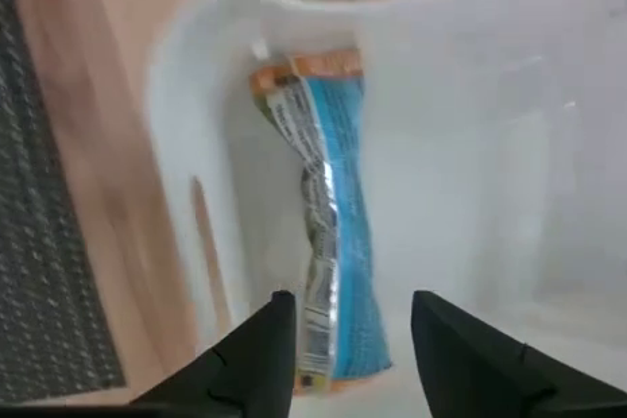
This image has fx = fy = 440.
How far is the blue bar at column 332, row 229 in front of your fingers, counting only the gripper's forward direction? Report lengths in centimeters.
5.1 cm
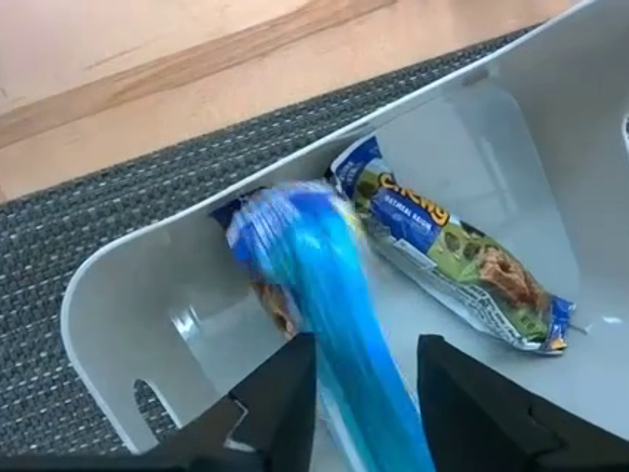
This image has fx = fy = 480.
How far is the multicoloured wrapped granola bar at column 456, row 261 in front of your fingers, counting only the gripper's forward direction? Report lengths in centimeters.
8.6 cm
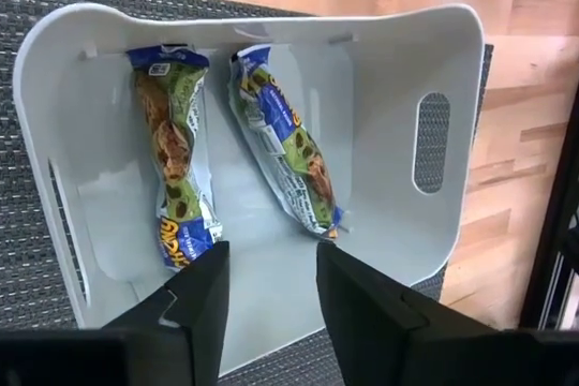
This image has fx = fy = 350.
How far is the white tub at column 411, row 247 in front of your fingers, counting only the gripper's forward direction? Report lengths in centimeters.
8.8 cm
